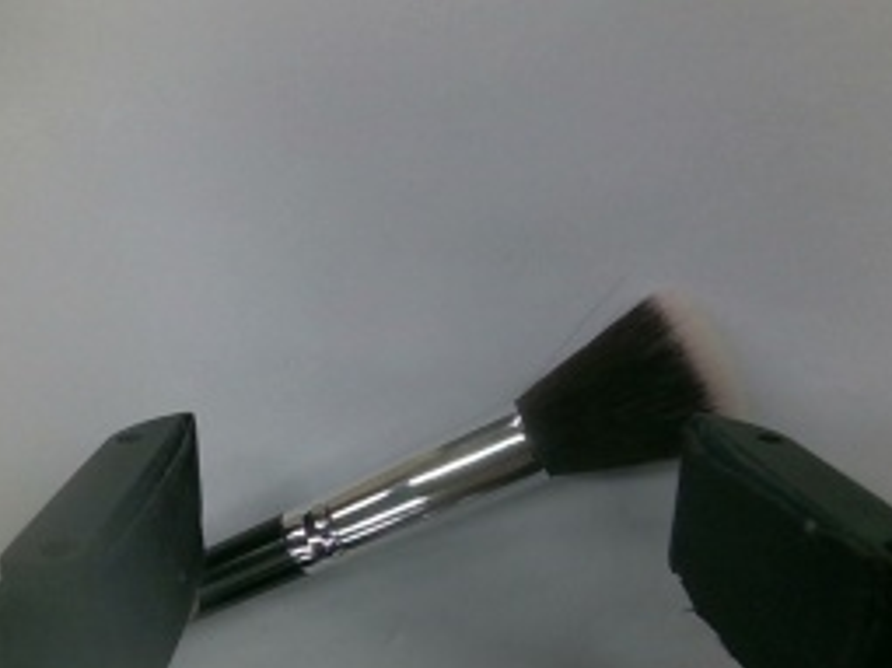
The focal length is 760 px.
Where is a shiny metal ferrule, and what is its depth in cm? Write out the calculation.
Pixel: (487, 459)
Endpoints: (287, 548), (526, 441)
Apparent size = sqrt((526 - 287)^2 + (548 - 441)^2) = 262 px
True size: about 4.7 cm
Depth = focal length * true size / apparent size = 760 * 4.7 / 262 = 13.6 cm
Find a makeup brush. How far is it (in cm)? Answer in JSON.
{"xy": [596, 421], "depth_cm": 12.2}
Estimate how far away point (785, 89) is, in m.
0.121
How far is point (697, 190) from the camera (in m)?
0.125
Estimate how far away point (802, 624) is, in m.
0.074
